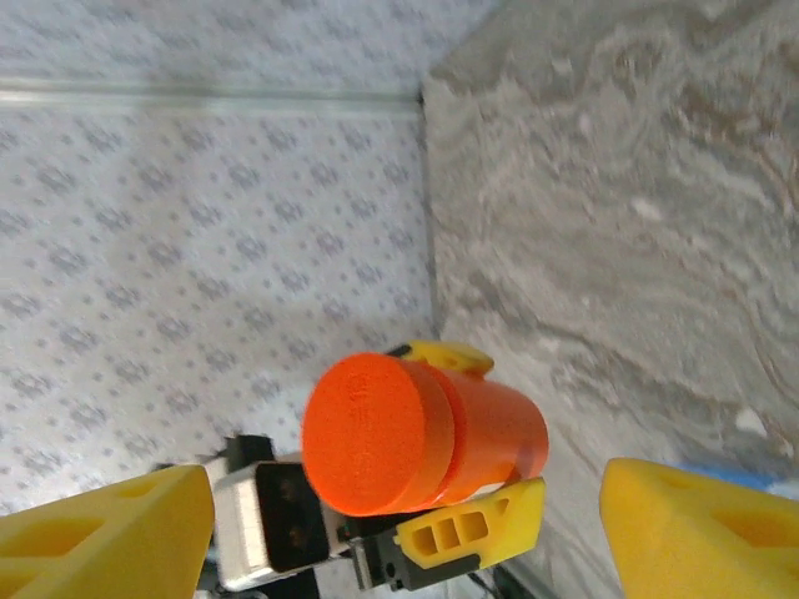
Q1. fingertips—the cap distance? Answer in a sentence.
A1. The distance separating the cap from the fingertips is 0.059m.

